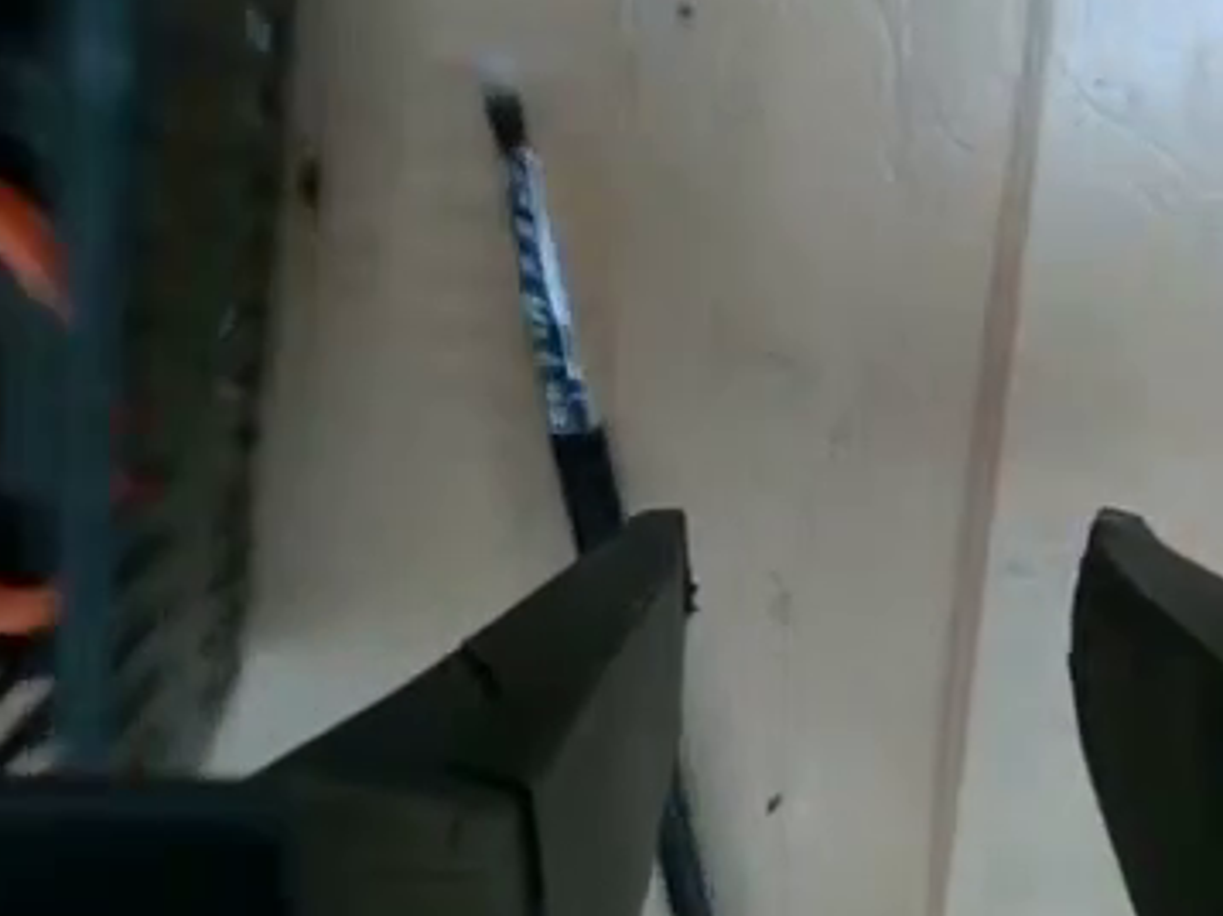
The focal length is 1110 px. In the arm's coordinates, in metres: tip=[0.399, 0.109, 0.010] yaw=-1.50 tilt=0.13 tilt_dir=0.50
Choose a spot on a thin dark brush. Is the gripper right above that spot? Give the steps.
Thin dark brush: pixel (555, 343)
Spot straight below the gripper: (868, 494)
Offset right in the picture ≈ -0.035 m
Offset up in the picture ≈ 0.018 m
Picture right, in the arm's axes = (cos(yaw), sin(yaw)) = (cos(-1.50), sin(-1.50)) = (0.071, -0.997)
Picture up, in the arm's axes = (-sin(yaw), cos(yaw)) = (0.997, 0.071)
Move = offset right × picture right + offset up × picture up = -0.035 × (0.071, -0.997) + 0.018 × (0.997, 0.071) = (0.015, 0.036) m
Goal = tip + move = (0.399, 0.109) + (0.015, 0.036) = (0.414, 0.145) m
Length of the move = √(0.015² + 0.036²) = 0.039 m
Lined up (within 0.02 m)? 0.039 ≥ 0.02, so no
